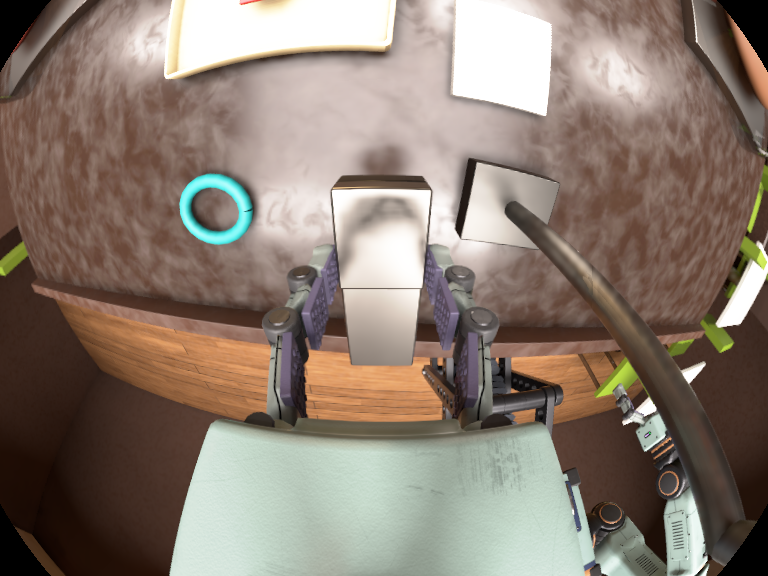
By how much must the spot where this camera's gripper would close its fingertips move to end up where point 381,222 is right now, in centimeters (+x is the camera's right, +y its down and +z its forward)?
(0.0, -2.7, -1.0)

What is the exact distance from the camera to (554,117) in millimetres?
220

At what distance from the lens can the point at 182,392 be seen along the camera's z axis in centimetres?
221.1

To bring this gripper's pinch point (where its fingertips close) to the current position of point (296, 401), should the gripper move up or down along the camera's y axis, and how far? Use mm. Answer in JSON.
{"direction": "down", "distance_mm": 41}

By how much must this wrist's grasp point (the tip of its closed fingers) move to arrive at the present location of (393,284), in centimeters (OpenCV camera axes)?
(0.7, 0.4, 1.2)

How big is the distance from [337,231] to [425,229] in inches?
1.77

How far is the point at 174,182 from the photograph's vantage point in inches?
10.28

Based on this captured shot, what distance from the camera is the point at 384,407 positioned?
2089 mm

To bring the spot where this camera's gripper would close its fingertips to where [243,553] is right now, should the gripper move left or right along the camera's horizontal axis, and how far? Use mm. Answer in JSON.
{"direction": "left", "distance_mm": 22}

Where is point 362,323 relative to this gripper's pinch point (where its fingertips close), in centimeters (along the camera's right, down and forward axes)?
(-1.3, 3.0, 3.8)

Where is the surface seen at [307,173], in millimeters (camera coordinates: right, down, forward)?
(-86, -129, 271)

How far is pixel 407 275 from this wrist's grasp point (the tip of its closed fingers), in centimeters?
1.7

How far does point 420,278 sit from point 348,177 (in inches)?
2.78

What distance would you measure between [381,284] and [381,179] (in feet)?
0.193

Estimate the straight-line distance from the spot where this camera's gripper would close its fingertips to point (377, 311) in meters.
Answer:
0.038

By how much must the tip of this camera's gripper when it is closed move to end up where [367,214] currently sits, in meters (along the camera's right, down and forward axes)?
(-0.007, -0.030, -0.013)

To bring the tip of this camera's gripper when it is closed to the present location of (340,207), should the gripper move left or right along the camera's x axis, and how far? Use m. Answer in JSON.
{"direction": "left", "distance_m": 0.020}

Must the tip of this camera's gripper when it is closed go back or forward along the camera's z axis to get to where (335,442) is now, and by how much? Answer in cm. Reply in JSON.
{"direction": "back", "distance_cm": 9.5}

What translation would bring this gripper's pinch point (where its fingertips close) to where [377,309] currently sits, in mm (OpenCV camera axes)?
(-3, 20, 31)

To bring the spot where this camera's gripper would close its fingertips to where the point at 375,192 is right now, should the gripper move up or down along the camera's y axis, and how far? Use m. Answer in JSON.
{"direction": "up", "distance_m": 0.039}
